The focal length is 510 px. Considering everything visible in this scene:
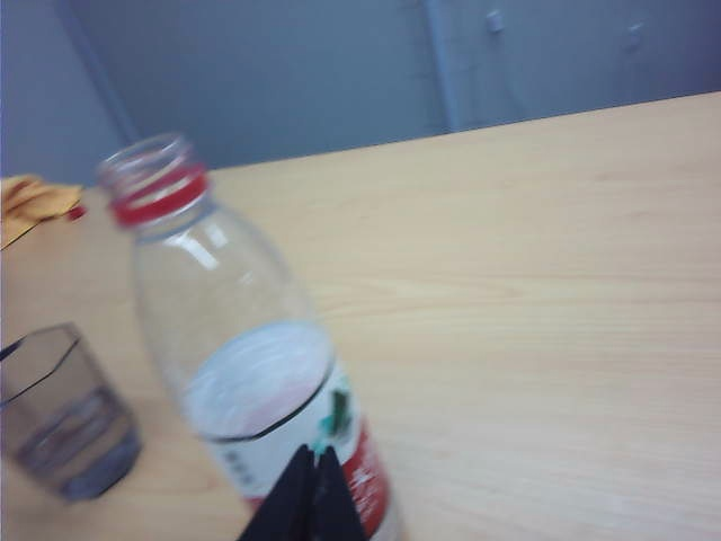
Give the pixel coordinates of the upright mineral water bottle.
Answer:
(242, 361)

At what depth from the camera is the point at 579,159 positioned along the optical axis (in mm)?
564

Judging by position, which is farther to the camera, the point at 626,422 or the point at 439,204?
the point at 439,204

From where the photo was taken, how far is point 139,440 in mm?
386

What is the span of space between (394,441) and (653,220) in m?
0.293

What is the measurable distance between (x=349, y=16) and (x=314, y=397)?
1903 millimetres

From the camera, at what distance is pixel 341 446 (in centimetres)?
21.0

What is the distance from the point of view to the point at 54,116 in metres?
2.149

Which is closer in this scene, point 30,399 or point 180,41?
point 30,399

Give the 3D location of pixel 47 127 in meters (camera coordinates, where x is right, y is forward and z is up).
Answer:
(-1.317, 2.122, 0.582)

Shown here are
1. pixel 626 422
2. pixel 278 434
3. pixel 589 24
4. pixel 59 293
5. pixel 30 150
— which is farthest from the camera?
pixel 30 150

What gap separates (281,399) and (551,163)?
48.5cm

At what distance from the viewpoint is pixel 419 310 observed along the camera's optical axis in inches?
16.84

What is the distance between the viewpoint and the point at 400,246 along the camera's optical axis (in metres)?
0.524

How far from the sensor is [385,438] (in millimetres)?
328

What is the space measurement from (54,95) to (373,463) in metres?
2.465

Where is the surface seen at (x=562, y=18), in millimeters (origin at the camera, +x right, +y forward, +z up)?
(616, 1621, 788)

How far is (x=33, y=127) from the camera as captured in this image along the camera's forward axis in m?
2.070
